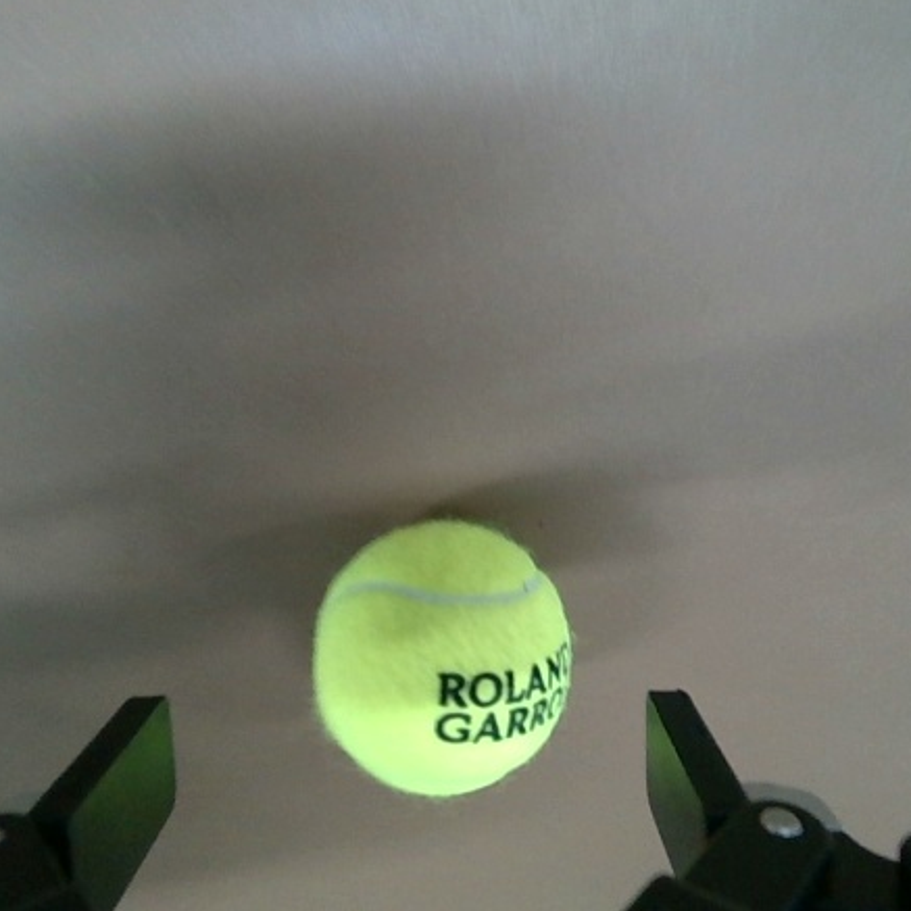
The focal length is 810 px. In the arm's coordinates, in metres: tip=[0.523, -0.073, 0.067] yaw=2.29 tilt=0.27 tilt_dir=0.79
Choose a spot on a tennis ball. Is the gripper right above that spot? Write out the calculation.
Tennis ball: at (442, 632)
Spot straight below the gripper: (412, 646)
Offset right in the picture ≈ 0.007 m
Offset up in the picture ≈ 0.002 m
Picture right, in the arm's axes = (cos(yaw), sin(yaw)) = (cos(2.29), sin(2.29)) = (-0.659, 0.752)
Picture up, in the arm's axes = (-sin(yaw), cos(yaw)) = (-0.752, -0.659)
Move = offset right × picture right + offset up × picture up = 0.007 × (-0.659, 0.752) + 0.002 × (-0.752, -0.659) = (-0.006, 0.004) m
Target = tip + move = (0.523, -0.073) + (-0.006, 0.004) = (0.517, -0.069) m
Distance to move = √((-0.006)² + 0.004²) = 0.007 m
Lined up (within 0.02 m)? 0.007 < 0.02, so yes
